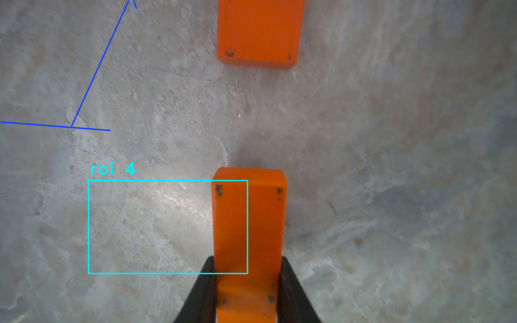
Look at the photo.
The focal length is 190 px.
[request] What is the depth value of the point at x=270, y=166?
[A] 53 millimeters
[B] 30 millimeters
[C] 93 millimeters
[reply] [C]
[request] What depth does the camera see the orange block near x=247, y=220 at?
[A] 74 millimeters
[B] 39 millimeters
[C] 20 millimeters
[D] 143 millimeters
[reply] [A]
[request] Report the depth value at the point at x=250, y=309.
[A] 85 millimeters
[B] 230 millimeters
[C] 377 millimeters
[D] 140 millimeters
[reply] [A]
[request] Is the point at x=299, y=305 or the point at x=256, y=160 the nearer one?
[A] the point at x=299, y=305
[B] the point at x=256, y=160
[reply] [A]
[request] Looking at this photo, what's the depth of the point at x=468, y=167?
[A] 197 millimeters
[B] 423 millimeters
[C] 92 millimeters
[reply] [C]
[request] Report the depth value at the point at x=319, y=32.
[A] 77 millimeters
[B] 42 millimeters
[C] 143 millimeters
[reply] [A]
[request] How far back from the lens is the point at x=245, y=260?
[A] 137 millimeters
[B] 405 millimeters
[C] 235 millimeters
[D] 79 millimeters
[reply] [D]
